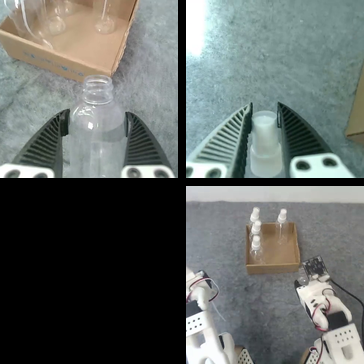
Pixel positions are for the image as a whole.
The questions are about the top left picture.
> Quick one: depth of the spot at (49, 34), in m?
The camera is 0.315 m from the spot at (49, 34).
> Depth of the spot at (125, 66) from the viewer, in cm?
Estimated at 29.8 cm.
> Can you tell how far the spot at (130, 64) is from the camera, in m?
It's about 0.301 m away.
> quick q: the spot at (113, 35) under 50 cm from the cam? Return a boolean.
True
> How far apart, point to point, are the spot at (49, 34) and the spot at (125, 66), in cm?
About 15.2 cm apart.
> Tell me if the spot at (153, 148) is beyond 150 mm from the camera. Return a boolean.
False
